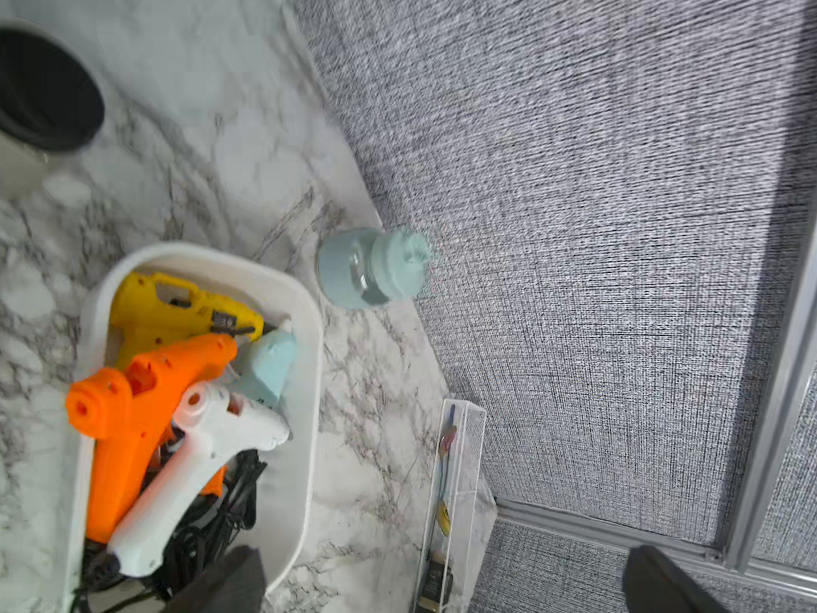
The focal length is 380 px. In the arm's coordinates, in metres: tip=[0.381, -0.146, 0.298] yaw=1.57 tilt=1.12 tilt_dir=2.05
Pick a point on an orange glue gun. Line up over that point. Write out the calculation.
Orange glue gun: pixel (133, 414)
Going straight down, the gripper lands at: (28, 427)
Error right in the picture ≈ 0.018 m
Error up in the picture ≈ 0.013 m
Picture right, in the arm's axes = (cos(yaw), sin(yaw)) = (cos(1.57), sin(1.57)) = (0.001, 1.000)
Picture up, in the arm's axes = (-sin(yaw), cos(yaw)) = (-1.000, 0.001)
Move = error right × picture right + error up × picture up = 0.018 × (0.001, 1.000) + 0.013 × (-1.000, 0.001) = (-0.013, 0.018) m
New position = tip + move = (0.381, -0.146) + (-0.013, 0.018) = (0.368, -0.128) m
Length of the move = √((-0.013)² + 0.018²) = 0.022 m
Lined up before moving (within 0.02 m)? 0.022 ≥ 0.02, so no
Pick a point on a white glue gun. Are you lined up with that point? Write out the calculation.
White glue gun: pixel (209, 448)
Going straight down, the gripper lands at: (28, 427)
Error right in the picture ≈ 0.058 m
Error up in the picture ≈ -0.016 m
Picture right, in the arm's axes = (cos(yaw), sin(yaw)) = (cos(1.57), sin(1.57)) = (0.001, 1.000)
Picture up, in the arm's axes = (-sin(yaw), cos(yaw)) = (-1.000, 0.001)
Move = error right × picture right + error up × picture up = 0.058 × (0.001, 1.000) + (-0.016) × (-1.000, 0.001) = (0.016, 0.058) m
New position = tip + move = (0.381, -0.146) + (0.016, 0.058) = (0.397, -0.088) m
Length of the move = √(0.016² + 0.058²) = 0.060 m
Lined up (within 0.02 m)? 0.060 ≥ 0.02, so no
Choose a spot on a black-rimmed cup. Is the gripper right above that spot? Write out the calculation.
Black-rimmed cup: pixel (29, 86)
Going straight down, the gripper lands at: (28, 427)
Error right in the picture ≈ -0.020 m
Error up in the picture ≈ 0.150 m
Picture right, in the arm's axes = (cos(yaw), sin(yaw)) = (cos(1.57), sin(1.57)) = (0.001, 1.000)
Picture up, in the arm's axes = (-sin(yaw), cos(yaw)) = (-1.000, 0.001)
Move = error right × picture right + error up × picture up = -0.020 × (0.001, 1.000) + 0.150 × (-1.000, 0.001) = (-0.150, -0.020) m
New position = tip + move = (0.381, -0.146) + (-0.150, -0.020) = (0.231, -0.166) m
Length of the move = √((-0.150)² + (-0.020)²) = 0.151 m
Lined up (within 0.02 m)? 0.151 ≥ 0.02, so no
